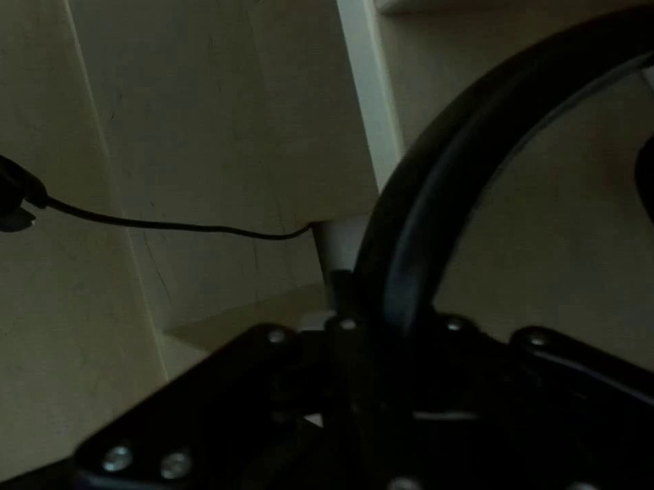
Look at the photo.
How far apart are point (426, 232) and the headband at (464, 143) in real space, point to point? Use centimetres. 2.5
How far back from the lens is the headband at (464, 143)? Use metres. 0.132
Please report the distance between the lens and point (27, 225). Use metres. 0.305
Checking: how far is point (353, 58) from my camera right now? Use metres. 0.180
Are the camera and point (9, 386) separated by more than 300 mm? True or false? true
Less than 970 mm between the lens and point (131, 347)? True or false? true
